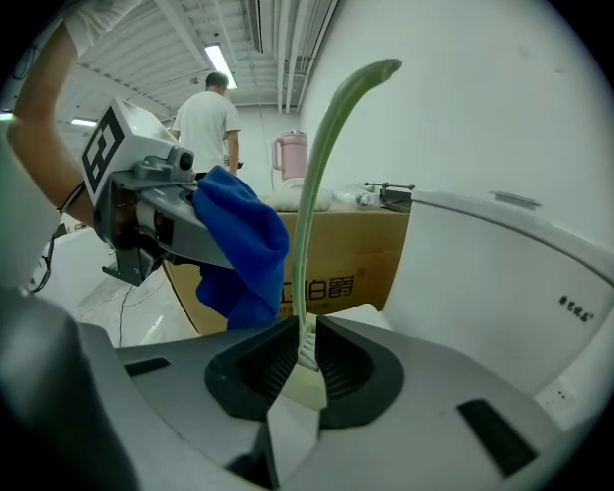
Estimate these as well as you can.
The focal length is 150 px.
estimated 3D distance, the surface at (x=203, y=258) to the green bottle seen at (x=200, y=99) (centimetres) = no green bottle in this image
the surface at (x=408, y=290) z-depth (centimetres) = 29.1
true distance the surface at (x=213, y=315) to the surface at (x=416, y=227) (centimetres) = 62.7
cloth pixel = (x=238, y=247)
